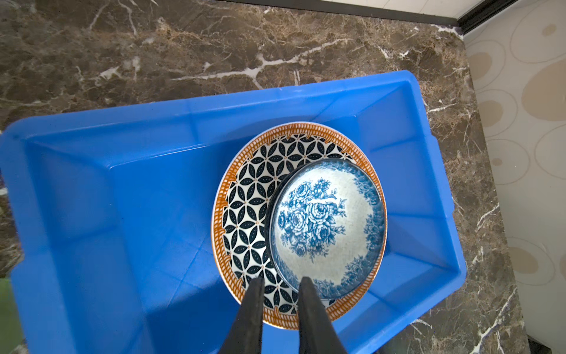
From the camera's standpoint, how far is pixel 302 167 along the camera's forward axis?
169 mm

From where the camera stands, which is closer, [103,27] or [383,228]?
[383,228]

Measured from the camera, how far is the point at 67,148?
0.470 feet

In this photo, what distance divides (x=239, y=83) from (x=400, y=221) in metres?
0.291

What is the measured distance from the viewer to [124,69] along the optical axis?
0.732 feet

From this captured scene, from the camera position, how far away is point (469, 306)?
37.2 cm

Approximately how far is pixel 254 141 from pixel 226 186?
50 mm

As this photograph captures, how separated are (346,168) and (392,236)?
0.624ft

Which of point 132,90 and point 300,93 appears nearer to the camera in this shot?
point 300,93

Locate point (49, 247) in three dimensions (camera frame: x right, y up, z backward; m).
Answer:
(-0.138, -0.040, -0.118)

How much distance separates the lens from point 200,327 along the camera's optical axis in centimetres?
22.0

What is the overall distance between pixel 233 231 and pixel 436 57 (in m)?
0.499

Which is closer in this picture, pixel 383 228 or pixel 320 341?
pixel 320 341

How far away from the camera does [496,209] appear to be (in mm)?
423

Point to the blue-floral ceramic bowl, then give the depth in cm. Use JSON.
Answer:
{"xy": [324, 223], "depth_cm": 22.3}

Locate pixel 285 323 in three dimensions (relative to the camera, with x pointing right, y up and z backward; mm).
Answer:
(5, -135, -195)

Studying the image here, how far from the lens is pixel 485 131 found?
0.486m

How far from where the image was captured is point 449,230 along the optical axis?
232 millimetres

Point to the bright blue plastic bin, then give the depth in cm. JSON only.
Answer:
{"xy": [107, 199], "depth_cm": 19.1}
